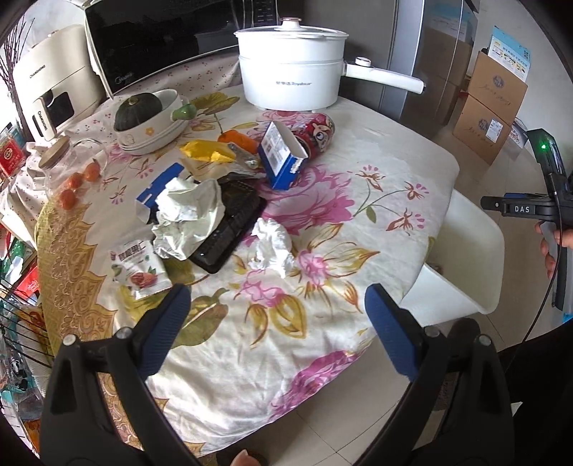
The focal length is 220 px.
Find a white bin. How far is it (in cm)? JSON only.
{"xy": [464, 250], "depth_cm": 39.0}
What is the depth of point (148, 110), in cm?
31.1
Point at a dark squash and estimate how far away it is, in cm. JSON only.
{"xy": [140, 107], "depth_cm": 30.0}
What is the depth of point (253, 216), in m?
0.264
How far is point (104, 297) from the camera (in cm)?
20.9
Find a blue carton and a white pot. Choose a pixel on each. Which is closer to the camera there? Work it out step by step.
Blue carton: at (281, 152), depth ≈ 25.9 cm
White pot: at (293, 65), depth ≈ 31.2 cm
Depths: 25.9 < 31.2
Closer: blue carton
